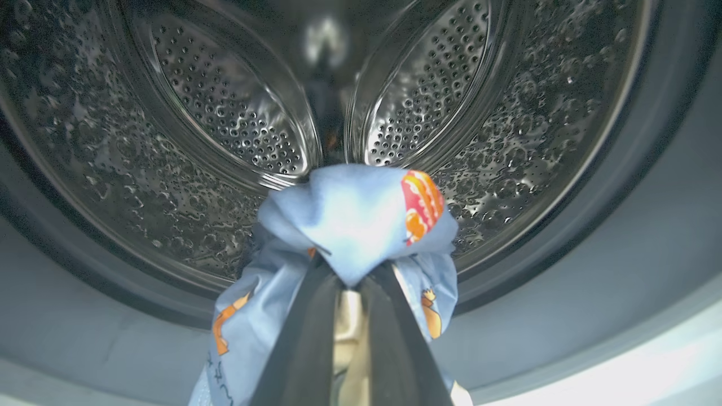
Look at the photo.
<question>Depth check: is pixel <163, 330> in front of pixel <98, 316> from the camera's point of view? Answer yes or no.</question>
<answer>no</answer>
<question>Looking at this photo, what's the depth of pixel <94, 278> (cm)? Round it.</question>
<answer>roughly 16 centimeters</answer>
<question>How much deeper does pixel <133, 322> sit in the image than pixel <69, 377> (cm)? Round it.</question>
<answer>roughly 4 centimeters</answer>
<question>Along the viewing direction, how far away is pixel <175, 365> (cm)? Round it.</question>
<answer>roughly 17 centimeters</answer>
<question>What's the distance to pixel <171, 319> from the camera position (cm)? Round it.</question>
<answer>roughly 19 centimeters</answer>
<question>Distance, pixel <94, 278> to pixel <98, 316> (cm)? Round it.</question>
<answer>roughly 2 centimeters</answer>
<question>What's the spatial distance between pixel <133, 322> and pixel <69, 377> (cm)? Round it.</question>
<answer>roughly 4 centimeters</answer>
